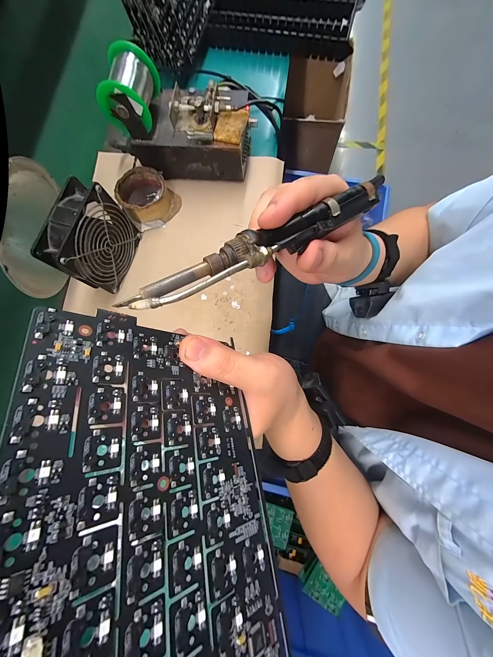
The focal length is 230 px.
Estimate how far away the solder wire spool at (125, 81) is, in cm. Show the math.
Edges: (129, 41), (129, 135)
Actual size ≈ 13.8 cm
Size in the image = 135 - 41 = 94 px
Distance = focal length · actual size / size in the image = 230 · 13.8 / 94 = 33.8 cm
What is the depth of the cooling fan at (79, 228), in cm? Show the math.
Edges: (49, 214), (134, 256)
Actual size ≈ 14.2 cm
Size in the image = √((134 - 49)² + (256 - 214)²) = 95 px
Distance = focal length · actual size / size in the image = 230 · 14.2 / 95 = 34.4 cm
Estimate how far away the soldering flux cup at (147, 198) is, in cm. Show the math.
Edges: (126, 172), (168, 222)
Actual size ≈ 11.2 cm
Size in the image = √((168 - 126)² + (222 - 172)²) = 65 px
Distance = focal length · actual size / size in the image = 230 · 11.2 / 65 = 39.6 cm
